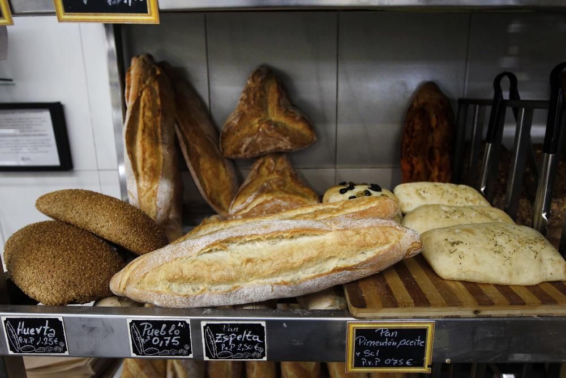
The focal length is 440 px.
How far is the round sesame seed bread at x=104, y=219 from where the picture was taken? ~59.9 centimetres
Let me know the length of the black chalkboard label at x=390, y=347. ~9.4 centimetres
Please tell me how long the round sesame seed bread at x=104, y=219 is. ~18.6 centimetres
